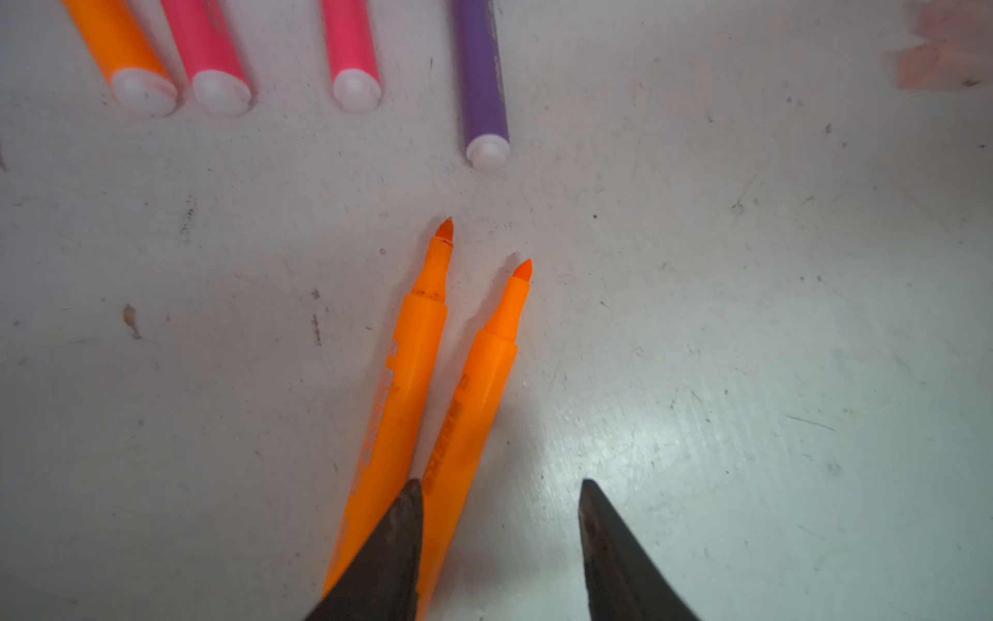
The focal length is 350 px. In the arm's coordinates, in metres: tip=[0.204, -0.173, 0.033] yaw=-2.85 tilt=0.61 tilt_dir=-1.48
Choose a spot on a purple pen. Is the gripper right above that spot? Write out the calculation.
Purple pen: pixel (481, 80)
Spot straight below the gripper: (489, 472)
Error right in the picture ≈ -0.004 m
Error up in the picture ≈ 0.125 m
Picture right, in the arm's axes = (cos(yaw), sin(yaw)) = (cos(-2.85), sin(-2.85)) = (-0.958, -0.287)
Picture up, in the arm's axes = (-sin(yaw), cos(yaw)) = (0.287, -0.958)
Move = error right × picture right + error up × picture up = -0.004 × (-0.958, -0.287) + 0.125 × (0.287, -0.958) = (0.040, -0.119) m
Goal = tip + move = (0.204, -0.173) + (0.040, -0.119) = (0.244, -0.292) m
Distance to move = √(0.040² + (-0.119)²) = 0.126 m
Lined up (within 0.02 m)? 0.126 ≥ 0.02, so no
